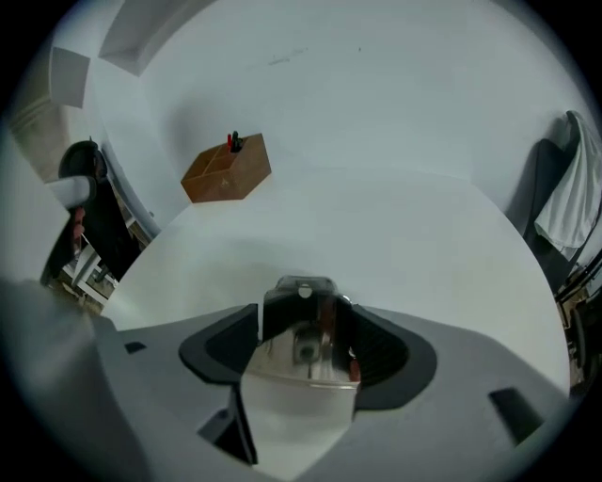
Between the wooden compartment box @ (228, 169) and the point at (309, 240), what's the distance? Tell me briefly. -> The estimated distance from the point at (309, 240) to the wooden compartment box @ (228, 169) is 21.8 centimeters.
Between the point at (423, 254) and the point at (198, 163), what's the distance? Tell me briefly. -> The estimated distance from the point at (198, 163) to the point at (423, 254) is 54.6 centimeters.
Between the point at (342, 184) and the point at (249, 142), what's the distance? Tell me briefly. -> The estimated distance from the point at (249, 142) to the point at (342, 184) is 23.5 centimeters.
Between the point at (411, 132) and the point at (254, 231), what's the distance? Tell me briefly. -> The estimated distance from the point at (254, 231) to the point at (411, 132) is 40.4 centimeters.
